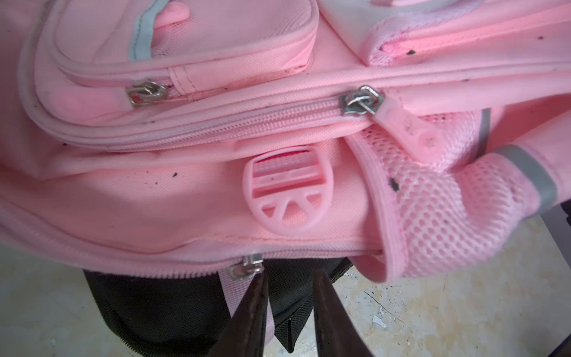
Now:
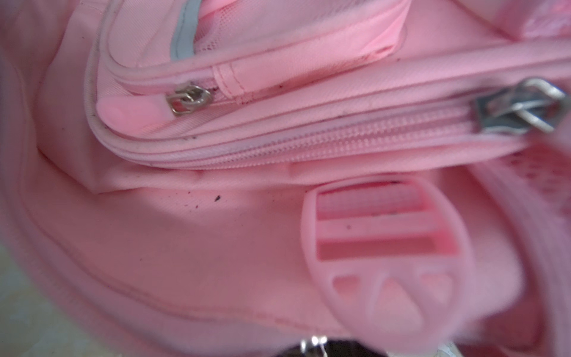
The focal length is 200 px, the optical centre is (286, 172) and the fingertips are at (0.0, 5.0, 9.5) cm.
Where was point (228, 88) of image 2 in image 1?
[182, 86]
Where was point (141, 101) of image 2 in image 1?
[100, 92]
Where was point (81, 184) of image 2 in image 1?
[22, 172]
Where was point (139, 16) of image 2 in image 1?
[88, 19]
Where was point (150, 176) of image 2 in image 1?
[108, 158]
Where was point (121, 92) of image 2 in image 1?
[71, 84]
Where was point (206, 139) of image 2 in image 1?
[164, 123]
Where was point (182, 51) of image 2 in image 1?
[140, 54]
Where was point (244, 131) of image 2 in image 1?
[197, 116]
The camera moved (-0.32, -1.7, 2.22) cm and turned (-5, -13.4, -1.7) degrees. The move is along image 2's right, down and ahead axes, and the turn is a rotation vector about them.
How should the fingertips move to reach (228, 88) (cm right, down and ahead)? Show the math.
In image 1: (182, 86)
Lens distortion: small, but non-square pixels can throw off triangulation
Depth by eye ≈ 7.7 cm
Right of the camera = (x - centre x) * depth / focal length = (228 - 286) * 7.7 / 200 = -2.2 cm
Down from the camera = (y - centre y) * depth / focal length = (88 - 172) * 7.7 / 200 = -3.2 cm
Offset = (right, down, depth) - fingertips = (-2.2, -3.2, 7.7) - (0.0, 5.0, 9.5) = (-2.2, -8.2, -1.8) cm
Between the fingers? no
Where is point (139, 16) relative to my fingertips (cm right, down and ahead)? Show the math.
In image 1: (88, 19)
Lens distortion: small
With the camera's turn undone = (88, 19) rotated by (5, 13.4, 1.7) degrees = (159, 15)
Shift in x = 159 - 139 = 20 px
Pixels from centre = 159 - 286 = -127 px
Depth = (focal length * move right - pixels from centre * move ahead) / shift = (200 * (-0.32) - (-127) * 2.22) / 20 = (-64 - (-281.94)) / 20 = 217.94 / 20 = 10.9 cm
Right of the camera ≈ -8.1 cm
Down from the camera ≈ -8.0 cm
Offset = (right, down, depth) - fingertips = (-8.1, -8.0, 10.9) - (0.0, 5.0, 9.5) = (-8.1, -13.0, 1.4) cm
Between the fingers? no
